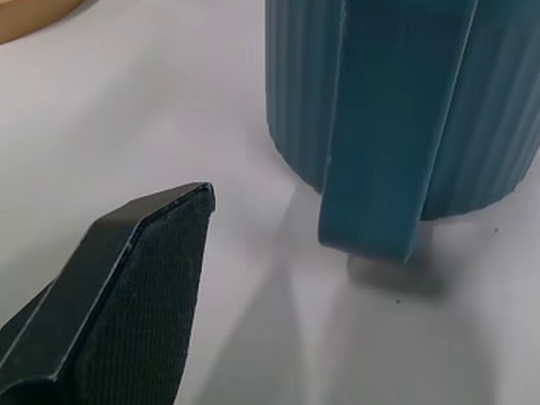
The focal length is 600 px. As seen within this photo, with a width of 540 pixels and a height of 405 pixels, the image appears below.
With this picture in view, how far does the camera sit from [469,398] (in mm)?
111

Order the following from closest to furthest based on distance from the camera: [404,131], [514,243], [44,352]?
[44,352]
[404,131]
[514,243]

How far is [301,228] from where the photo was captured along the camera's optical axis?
14.1 centimetres

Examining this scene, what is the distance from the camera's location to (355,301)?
0.126 m

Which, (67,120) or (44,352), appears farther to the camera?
(67,120)

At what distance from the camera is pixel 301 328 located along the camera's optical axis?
121 mm

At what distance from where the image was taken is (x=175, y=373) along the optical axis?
86mm

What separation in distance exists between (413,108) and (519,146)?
5.9 cm

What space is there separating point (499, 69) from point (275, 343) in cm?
6.9

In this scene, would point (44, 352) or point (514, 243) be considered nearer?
point (44, 352)

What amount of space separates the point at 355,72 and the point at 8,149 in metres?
0.110

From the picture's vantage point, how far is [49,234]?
140mm

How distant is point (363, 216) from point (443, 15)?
1.85 inches

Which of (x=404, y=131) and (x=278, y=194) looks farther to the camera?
(x=278, y=194)

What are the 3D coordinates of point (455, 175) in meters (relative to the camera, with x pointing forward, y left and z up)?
(0.133, -0.043, 0.006)

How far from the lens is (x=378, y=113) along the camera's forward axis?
0.090m

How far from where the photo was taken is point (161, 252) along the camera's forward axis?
0.080 meters

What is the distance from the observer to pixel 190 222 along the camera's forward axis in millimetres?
92

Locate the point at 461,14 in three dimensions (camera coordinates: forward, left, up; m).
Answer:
(0.075, -0.025, 0.025)

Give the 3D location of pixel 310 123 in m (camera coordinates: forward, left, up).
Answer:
(0.138, -0.010, 0.018)

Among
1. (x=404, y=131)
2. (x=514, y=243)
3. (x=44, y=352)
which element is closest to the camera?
(x=44, y=352)

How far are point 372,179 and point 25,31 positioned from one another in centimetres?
14.6

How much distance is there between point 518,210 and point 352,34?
8.5 cm
